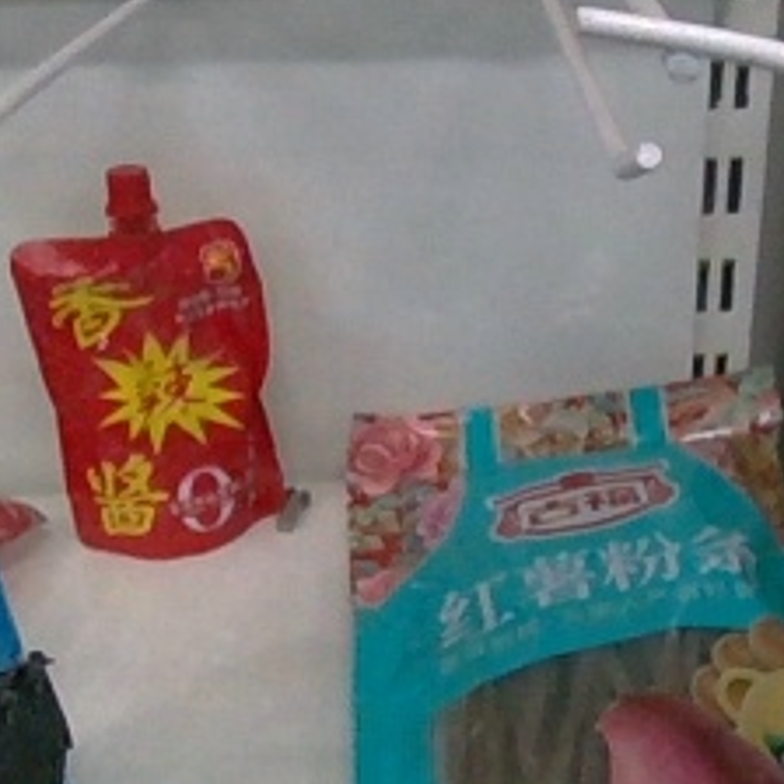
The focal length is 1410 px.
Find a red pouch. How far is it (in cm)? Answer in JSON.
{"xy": [148, 330], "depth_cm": 59.1}
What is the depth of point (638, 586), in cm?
52.8
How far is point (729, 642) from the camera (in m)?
0.498
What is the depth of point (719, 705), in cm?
47.1
